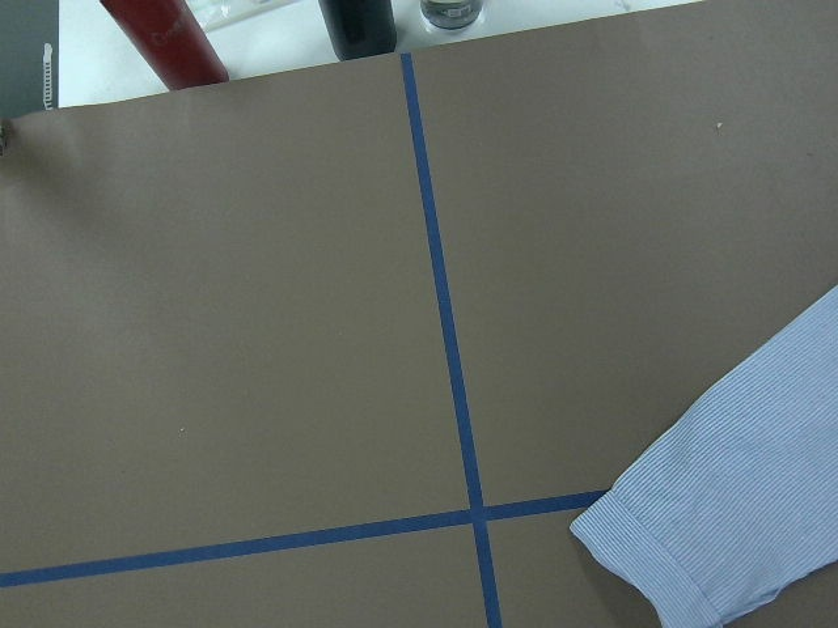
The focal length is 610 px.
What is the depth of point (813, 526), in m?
0.43
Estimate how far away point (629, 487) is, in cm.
44.2
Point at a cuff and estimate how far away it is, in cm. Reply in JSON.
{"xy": [616, 537], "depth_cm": 42.7}
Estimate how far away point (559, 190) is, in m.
0.51
